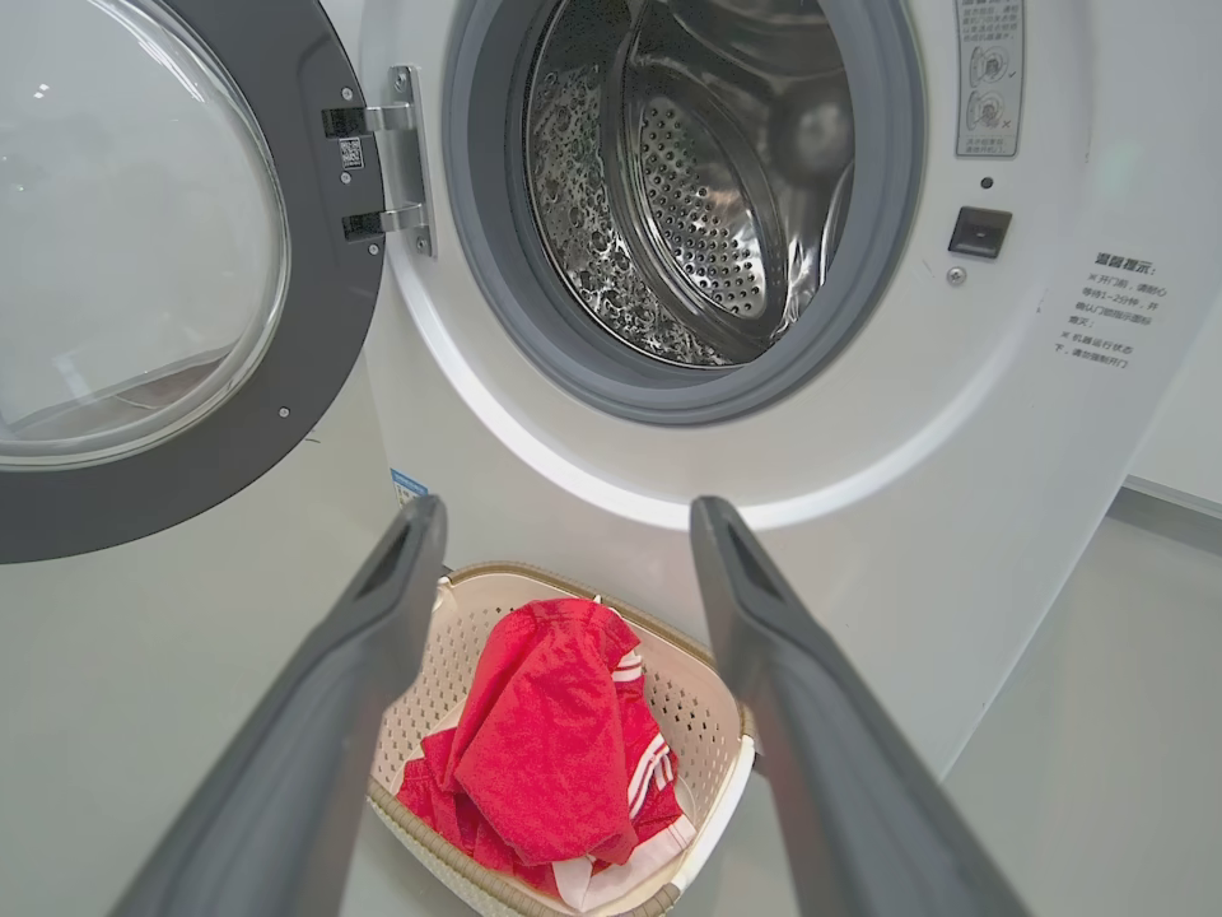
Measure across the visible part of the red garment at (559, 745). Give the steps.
Real size ~ 19.8 cm
Edge pixels: (471, 689), (676, 820)
Size in the image = sqrt((676 - 471)**2 + (820 - 689)**2) = 243 px
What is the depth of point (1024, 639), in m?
0.349
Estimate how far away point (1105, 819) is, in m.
0.517
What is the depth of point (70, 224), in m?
0.339
